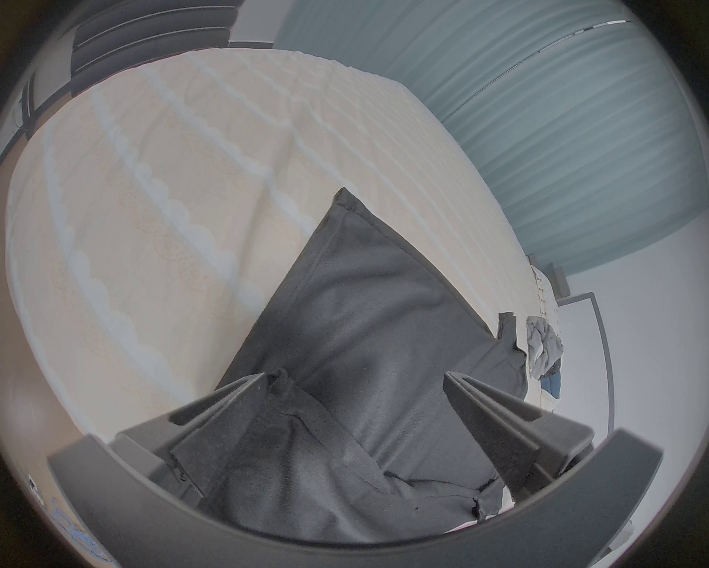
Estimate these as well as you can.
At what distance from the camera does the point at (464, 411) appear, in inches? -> Somewhere near 2.7 inches.
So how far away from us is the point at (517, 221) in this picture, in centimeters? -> Around 118.6 centimeters.
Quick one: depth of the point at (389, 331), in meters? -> Its depth is about 0.172 meters.
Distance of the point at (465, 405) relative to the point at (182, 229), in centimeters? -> Approximately 19.2 centimeters.
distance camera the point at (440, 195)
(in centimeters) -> I'd estimate 35.2 centimeters.
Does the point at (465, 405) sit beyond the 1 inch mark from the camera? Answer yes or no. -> Yes.
